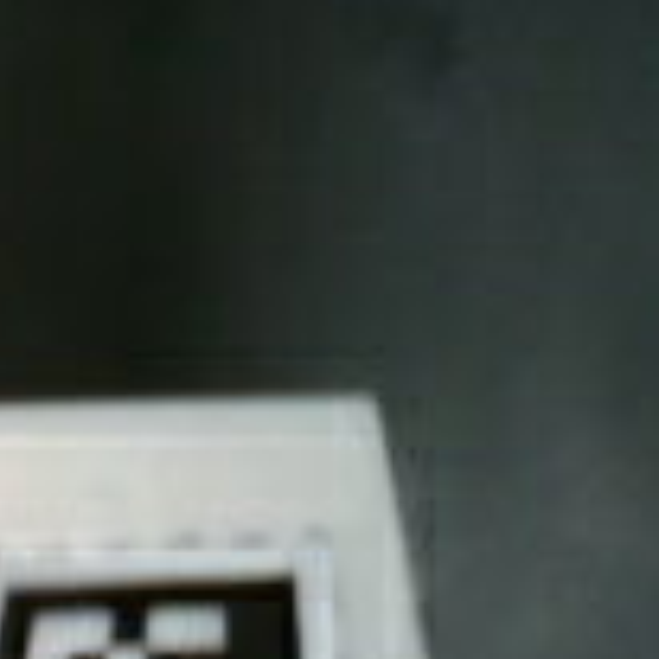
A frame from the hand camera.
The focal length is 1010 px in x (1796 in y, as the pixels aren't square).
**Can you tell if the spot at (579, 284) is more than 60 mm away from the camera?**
yes

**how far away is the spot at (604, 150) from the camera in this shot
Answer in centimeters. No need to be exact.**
14 cm

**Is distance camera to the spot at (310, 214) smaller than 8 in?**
yes

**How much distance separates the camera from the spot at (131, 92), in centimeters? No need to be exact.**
13 cm

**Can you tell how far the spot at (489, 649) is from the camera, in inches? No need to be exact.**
6 in

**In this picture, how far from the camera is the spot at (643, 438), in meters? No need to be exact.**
0.15 m

